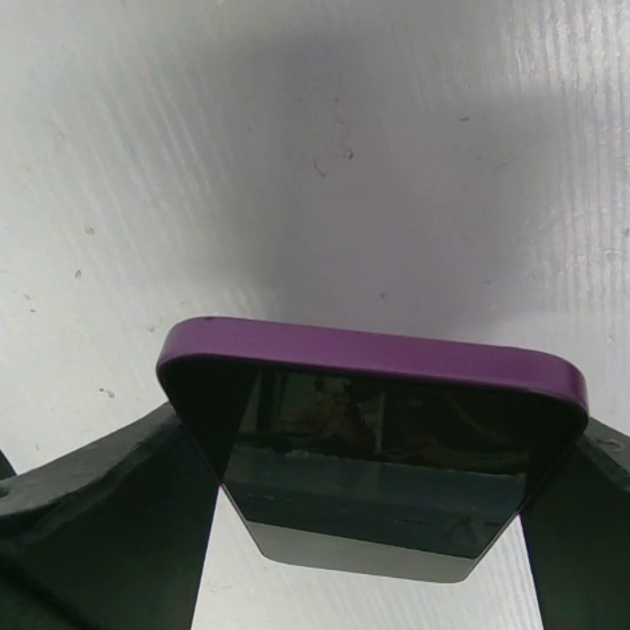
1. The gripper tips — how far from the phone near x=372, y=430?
Around 5cm.
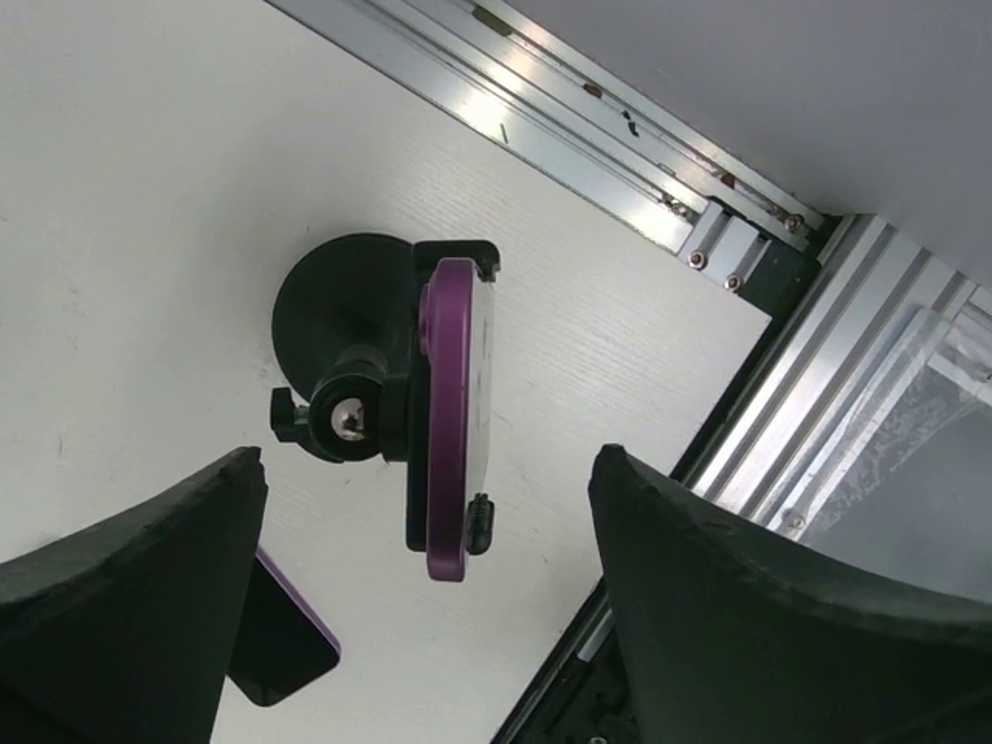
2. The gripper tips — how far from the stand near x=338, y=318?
Around 25cm.
